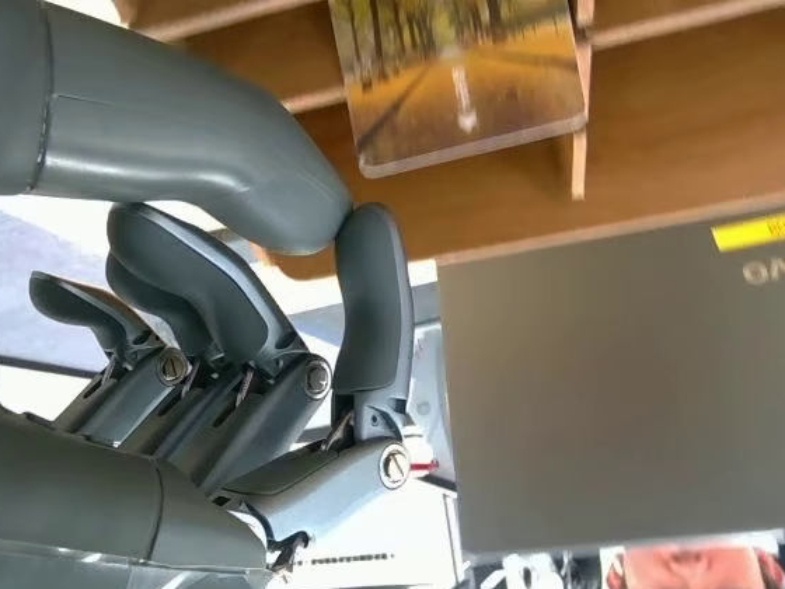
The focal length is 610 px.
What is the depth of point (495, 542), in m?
0.274
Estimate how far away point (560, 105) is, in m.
0.152
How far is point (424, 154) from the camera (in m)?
0.161
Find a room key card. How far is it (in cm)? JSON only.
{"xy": [456, 69], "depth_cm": 15.7}
